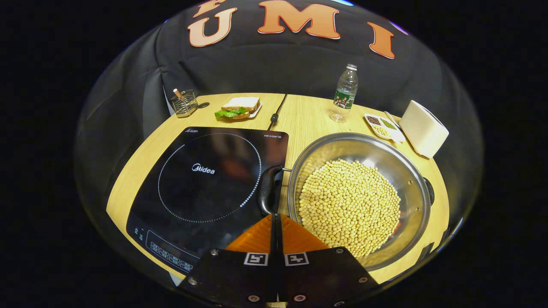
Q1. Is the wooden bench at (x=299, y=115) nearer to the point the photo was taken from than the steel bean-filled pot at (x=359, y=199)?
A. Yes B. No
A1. B

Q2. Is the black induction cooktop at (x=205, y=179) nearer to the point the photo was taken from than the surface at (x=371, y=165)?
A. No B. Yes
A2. B

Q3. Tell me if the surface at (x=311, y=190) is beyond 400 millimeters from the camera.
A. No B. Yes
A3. A

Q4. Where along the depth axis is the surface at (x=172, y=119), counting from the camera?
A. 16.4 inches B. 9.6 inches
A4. A

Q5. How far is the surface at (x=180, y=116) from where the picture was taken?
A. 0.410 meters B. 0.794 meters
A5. A

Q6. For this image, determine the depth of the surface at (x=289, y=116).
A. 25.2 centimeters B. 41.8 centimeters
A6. B

